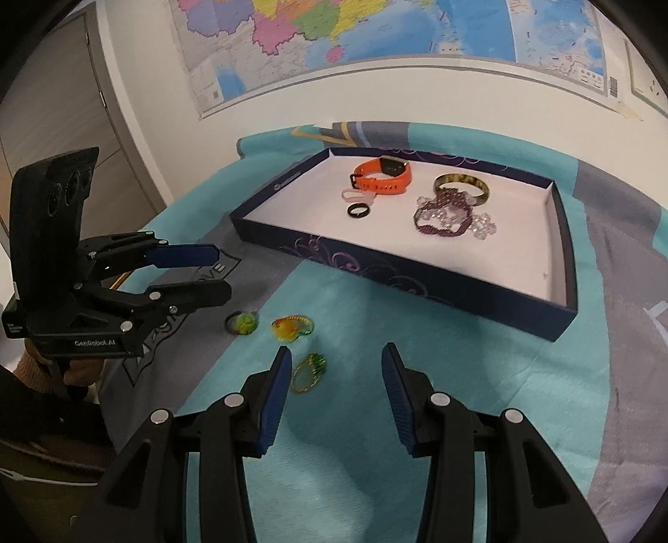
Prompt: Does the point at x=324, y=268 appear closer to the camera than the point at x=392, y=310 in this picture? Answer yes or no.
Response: No

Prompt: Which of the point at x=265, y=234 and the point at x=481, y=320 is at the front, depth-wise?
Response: point at x=481, y=320

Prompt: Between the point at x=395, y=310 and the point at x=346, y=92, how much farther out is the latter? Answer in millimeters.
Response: 174

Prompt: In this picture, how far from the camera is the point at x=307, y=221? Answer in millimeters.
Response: 251

